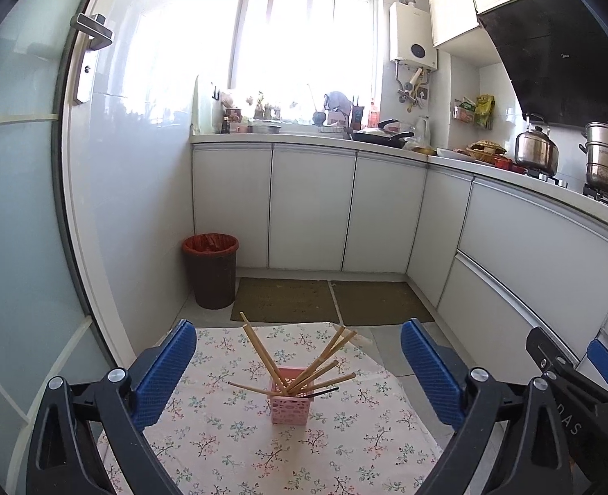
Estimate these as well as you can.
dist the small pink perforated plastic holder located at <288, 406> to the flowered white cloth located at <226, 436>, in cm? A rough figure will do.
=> 14 cm
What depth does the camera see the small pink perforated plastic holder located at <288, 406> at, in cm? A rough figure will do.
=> 37 cm
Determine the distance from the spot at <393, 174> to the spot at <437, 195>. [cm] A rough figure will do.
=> 25 cm
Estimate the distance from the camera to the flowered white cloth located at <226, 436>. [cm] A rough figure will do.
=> 35 cm
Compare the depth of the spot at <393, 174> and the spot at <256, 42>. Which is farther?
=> the spot at <256, 42>
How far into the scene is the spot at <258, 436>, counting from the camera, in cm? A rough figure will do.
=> 36 cm
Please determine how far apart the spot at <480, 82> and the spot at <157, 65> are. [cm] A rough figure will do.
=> 192 cm
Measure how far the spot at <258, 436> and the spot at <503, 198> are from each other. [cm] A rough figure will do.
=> 98 cm
